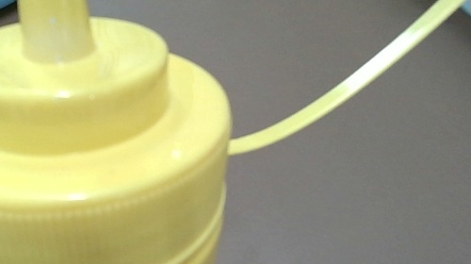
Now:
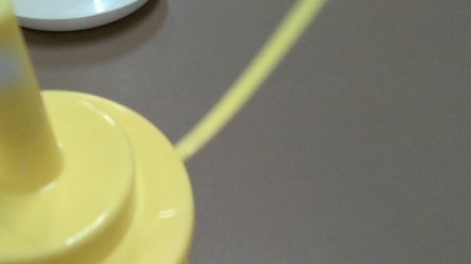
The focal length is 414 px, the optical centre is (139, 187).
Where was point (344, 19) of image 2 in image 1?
[299, 149]
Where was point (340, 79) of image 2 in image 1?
[302, 251]
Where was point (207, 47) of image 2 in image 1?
hidden
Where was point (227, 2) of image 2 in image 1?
hidden
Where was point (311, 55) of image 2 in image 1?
[267, 219]
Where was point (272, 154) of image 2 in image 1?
out of view
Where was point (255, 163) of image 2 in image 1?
out of view
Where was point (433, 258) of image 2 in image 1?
out of view
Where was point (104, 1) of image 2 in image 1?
hidden
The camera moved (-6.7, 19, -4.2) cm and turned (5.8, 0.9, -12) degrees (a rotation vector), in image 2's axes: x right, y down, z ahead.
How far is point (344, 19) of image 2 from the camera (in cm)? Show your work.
Same point in image 1: (299, 149)
Lens distortion: small
Corrected for the turn = (299, 149) rotated by (-5.8, -0.9, 12) degrees = (292, 224)
Shift in y = 224 - 19 = 205 px
Pixels from centre = 224 - 187 = 37 px
Depth = (focal length * move down - pixels from centre * move ahead) / shift = (414 * 19 - 37 * (-4.2)) / 205 = (7866 - (-155.4)) / 205 = 8021.4 / 205 = 39.1 cm
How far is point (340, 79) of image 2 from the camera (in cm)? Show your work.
Same point in image 1: (302, 251)
Lens distortion: small
Corrected for the turn = (302, 251) rotated by (-5.8, -0.9, 12) degrees = (277, 327)
Shift in y = 327 - 79 = 248 px
Pixels from centre = 327 - 187 = 140 px
Depth = (focal length * move down - pixels from centre * move ahead) / shift = (414 * 19 - 140 * (-4.2)) / 248 = (7866 - (-588)) / 248 = 8454 / 248 = 34.1 cm
